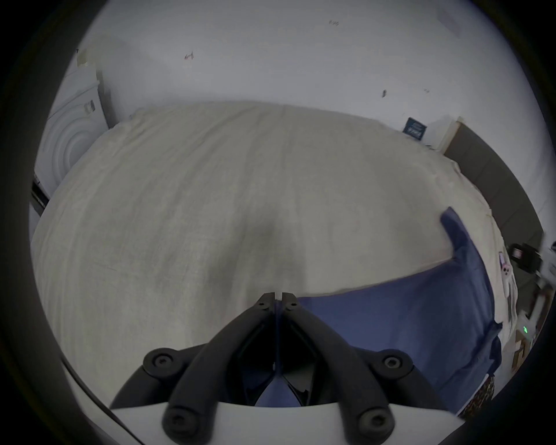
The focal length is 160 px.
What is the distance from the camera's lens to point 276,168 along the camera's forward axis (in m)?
0.283

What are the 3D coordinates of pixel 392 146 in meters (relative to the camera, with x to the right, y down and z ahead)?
(0.421, -0.282, 0.467)

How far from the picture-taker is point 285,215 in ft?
0.734

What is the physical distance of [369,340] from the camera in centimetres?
13.4

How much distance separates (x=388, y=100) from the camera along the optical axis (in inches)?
22.68

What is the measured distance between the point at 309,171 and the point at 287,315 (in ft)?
0.848

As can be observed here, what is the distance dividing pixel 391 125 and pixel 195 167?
102.2 cm

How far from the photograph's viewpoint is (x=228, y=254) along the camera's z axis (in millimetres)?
184

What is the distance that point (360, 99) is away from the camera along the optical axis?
60.9cm

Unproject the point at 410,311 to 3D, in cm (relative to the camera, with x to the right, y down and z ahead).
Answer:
(17.6, 11.9, 15.1)

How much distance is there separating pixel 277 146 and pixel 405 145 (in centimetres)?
61.2

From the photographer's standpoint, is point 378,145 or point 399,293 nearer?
point 399,293

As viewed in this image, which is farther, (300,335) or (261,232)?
(261,232)

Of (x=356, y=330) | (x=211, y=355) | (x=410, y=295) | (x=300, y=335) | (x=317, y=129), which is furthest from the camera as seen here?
(x=317, y=129)

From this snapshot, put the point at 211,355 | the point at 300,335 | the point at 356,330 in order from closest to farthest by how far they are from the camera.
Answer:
the point at 211,355 → the point at 300,335 → the point at 356,330

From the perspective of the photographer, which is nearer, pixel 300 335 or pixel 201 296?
pixel 300 335

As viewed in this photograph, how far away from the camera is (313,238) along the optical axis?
8.21 inches

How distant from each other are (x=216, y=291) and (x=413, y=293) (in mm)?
261

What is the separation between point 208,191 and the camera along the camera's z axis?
23.5cm

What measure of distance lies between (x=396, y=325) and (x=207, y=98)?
1.040 metres

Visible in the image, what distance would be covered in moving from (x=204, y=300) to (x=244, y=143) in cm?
31.4

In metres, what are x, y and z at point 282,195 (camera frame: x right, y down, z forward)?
(0.006, -0.042, 0.245)

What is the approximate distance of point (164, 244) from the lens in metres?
0.179
